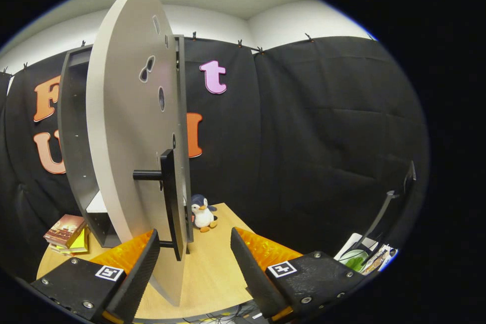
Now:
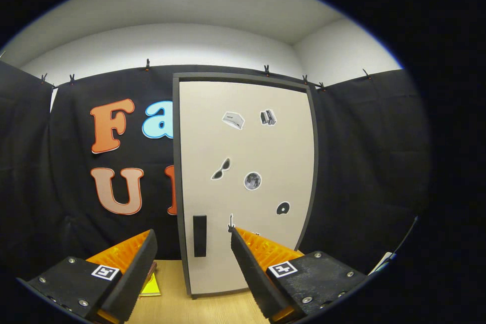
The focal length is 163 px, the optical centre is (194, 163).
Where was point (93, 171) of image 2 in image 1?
[35, 137]
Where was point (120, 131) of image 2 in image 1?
[55, 100]
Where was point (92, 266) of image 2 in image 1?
on the gripper
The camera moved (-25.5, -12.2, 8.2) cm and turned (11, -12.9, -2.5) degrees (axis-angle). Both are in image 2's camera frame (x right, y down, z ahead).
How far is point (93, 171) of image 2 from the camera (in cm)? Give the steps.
Same point in image 1: (35, 137)
Lens distortion: too large to triangulate
Depth ≈ 74.8 cm
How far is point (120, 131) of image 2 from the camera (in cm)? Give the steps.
Same point in image 1: (55, 100)
Lens distortion: too large to triangulate
Depth ≈ 75.1 cm
